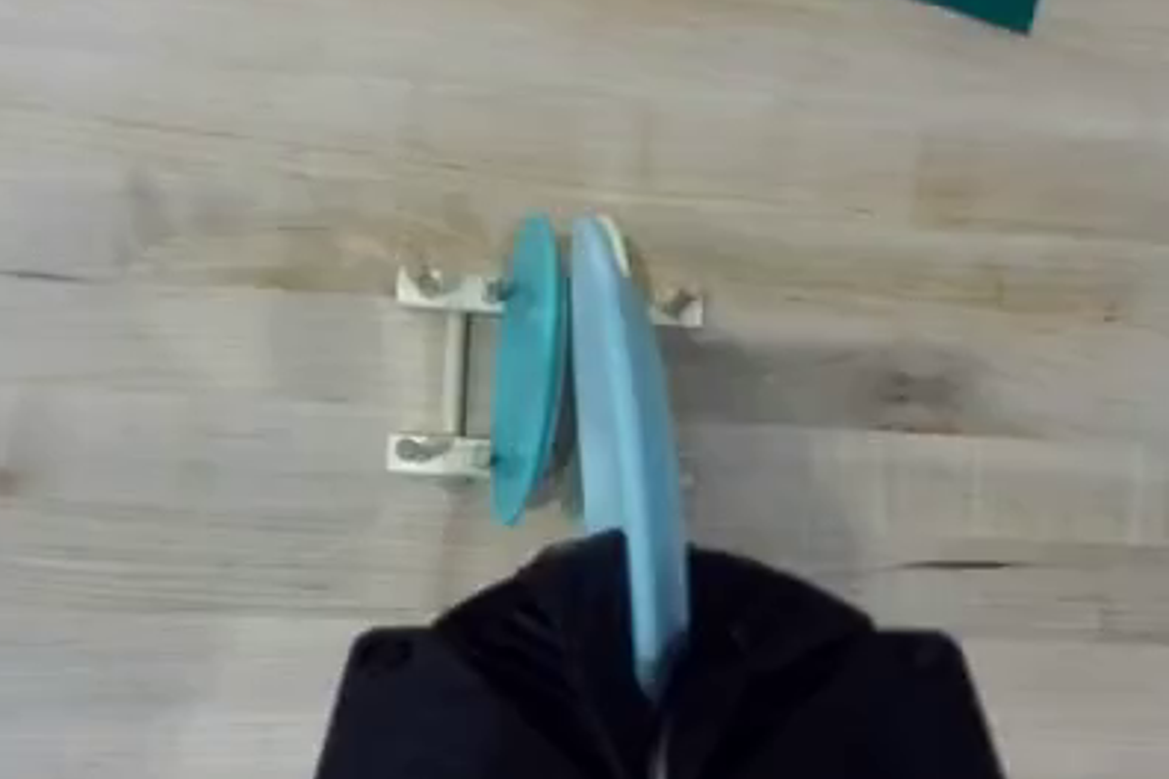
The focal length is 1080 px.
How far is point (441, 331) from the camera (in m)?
0.455
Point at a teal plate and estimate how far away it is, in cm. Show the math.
Location: (535, 396)
Opposite edges: (515, 522), (545, 216)
Span in pixels = √((545 - 515)² + (522 - 216)²) = 307 px
True span ≈ 10.5 cm
Distance from the camera = focal length · true span / span in pixels = 1080 · 10.5 / 307 = 36.9 cm
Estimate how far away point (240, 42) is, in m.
0.444
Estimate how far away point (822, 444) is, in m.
0.475
